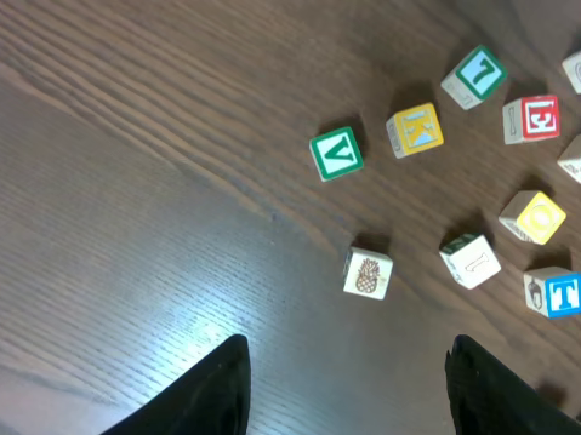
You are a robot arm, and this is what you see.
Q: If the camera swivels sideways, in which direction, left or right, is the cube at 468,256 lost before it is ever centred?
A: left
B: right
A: A
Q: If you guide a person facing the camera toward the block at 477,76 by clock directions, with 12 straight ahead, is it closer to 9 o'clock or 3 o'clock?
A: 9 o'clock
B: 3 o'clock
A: A
